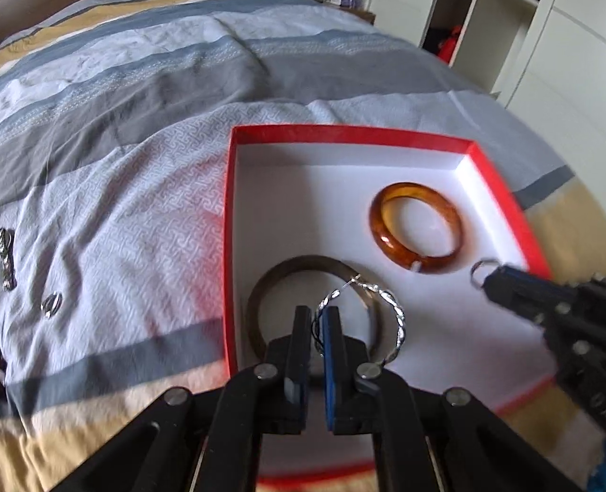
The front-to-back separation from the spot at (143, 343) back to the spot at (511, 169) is 117 mm.
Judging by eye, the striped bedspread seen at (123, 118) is 239 mm from the camera.
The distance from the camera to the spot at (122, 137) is 222 mm.
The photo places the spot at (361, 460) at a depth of 116 mm.
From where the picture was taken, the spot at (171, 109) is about 248 mm away.
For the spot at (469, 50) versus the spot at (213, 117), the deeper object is the spot at (469, 50).
